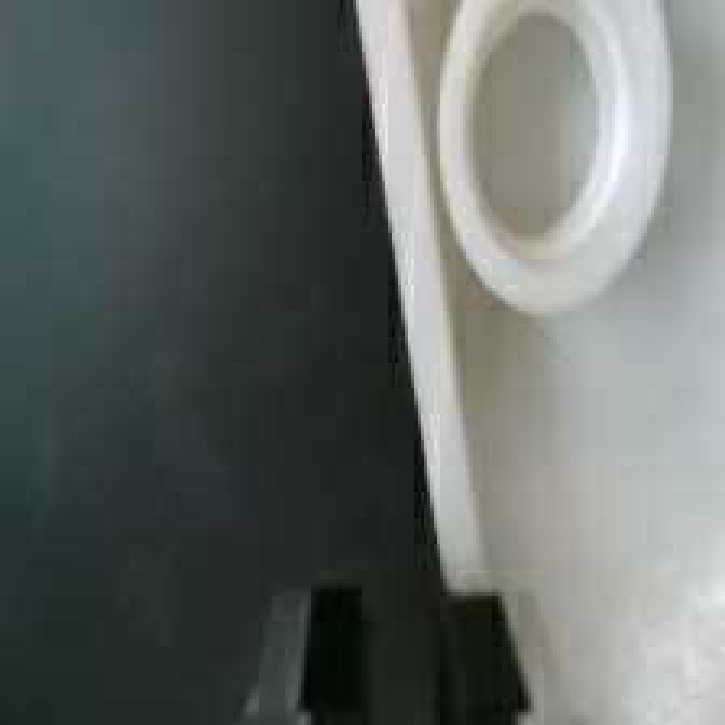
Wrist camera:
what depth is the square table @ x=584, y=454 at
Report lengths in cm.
Approximately 11.1 centimeters.
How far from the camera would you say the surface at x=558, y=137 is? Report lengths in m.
Approximately 0.105 meters.
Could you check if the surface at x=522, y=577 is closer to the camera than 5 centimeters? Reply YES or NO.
NO.
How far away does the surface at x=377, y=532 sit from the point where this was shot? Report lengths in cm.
Approximately 12.4 centimeters.
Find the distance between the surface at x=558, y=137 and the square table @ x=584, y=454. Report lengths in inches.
Approximately 1.5 inches.
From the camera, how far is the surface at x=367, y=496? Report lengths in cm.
Approximately 12.4 centimeters.
